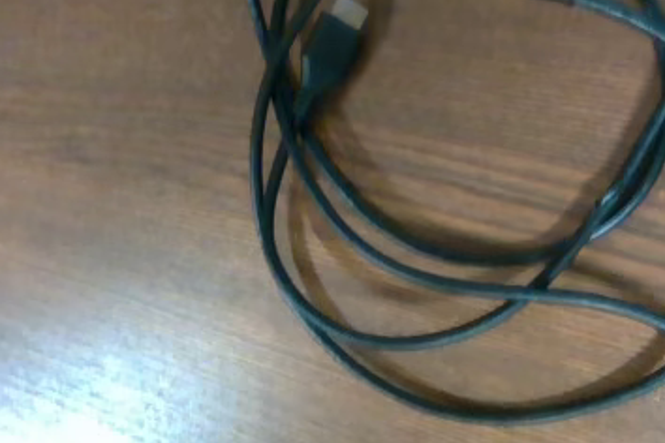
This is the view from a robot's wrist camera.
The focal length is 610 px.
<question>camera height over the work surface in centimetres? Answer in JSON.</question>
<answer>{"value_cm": 24.3}</answer>
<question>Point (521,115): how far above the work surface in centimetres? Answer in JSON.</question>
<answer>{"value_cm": 0.0}</answer>
